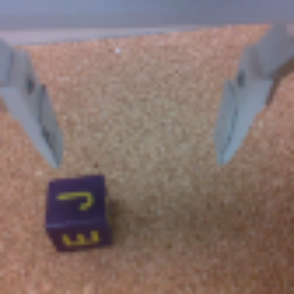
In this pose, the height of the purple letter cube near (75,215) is 3 cm.
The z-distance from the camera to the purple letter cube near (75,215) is 22 cm.
